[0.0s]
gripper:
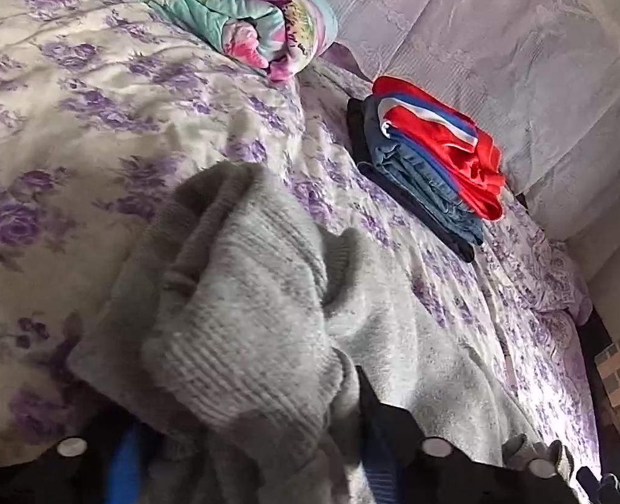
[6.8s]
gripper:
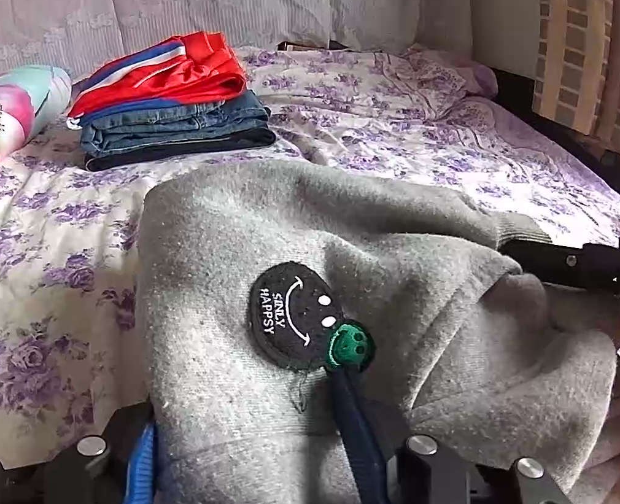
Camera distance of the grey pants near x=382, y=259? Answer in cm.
Approx. 13.7 cm
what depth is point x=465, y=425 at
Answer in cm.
Approx. 10.1 cm
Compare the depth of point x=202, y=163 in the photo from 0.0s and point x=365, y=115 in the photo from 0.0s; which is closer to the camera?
Point x=202, y=163 in the photo from 0.0s
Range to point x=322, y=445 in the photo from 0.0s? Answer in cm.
Approx. 8.2 cm
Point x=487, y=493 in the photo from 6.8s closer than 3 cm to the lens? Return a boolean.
False
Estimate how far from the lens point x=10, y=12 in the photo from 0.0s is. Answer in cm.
Approx. 16.9 cm
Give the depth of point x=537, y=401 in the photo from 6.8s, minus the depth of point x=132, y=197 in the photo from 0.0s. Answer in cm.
-4.2 cm
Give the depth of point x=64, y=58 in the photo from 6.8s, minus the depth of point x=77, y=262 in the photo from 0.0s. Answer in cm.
50.5 cm
